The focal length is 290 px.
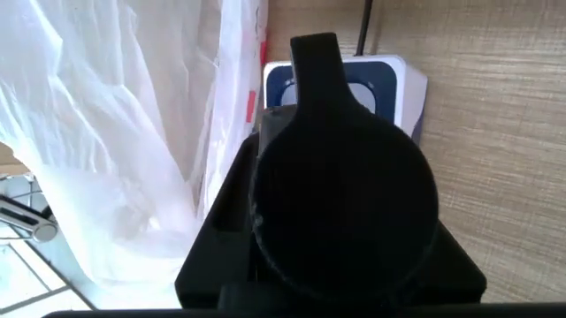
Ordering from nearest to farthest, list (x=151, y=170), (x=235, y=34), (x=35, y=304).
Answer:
(x=235, y=34)
(x=151, y=170)
(x=35, y=304)

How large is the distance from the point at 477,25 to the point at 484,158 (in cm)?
8.5

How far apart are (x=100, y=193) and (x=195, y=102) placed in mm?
129

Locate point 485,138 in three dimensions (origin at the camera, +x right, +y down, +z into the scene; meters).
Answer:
(0.127, -0.012, 0.178)

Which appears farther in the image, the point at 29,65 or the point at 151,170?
the point at 151,170

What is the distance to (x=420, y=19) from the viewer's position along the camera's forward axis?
0.199 metres

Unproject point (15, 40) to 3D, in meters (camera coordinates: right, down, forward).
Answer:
(-0.185, -0.082, 0.199)

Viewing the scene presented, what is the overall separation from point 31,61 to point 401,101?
25.8 centimetres

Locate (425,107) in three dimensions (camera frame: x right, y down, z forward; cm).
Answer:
(9.9, -3.5, 19.7)

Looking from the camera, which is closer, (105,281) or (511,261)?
(511,261)

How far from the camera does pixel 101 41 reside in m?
0.238

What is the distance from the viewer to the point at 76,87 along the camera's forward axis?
227 mm

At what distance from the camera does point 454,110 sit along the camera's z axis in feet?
0.617

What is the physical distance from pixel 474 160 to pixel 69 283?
8.931 feet

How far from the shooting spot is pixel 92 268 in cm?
24.6

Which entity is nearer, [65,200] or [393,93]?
[393,93]

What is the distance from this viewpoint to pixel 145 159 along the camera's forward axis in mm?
282

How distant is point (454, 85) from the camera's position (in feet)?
0.617

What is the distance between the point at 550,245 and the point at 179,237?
27.5cm

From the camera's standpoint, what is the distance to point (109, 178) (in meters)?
0.253

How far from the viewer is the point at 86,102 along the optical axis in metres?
0.235

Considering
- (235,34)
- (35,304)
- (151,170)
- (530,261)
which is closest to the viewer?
(530,261)

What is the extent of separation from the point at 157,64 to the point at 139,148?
0.085 m
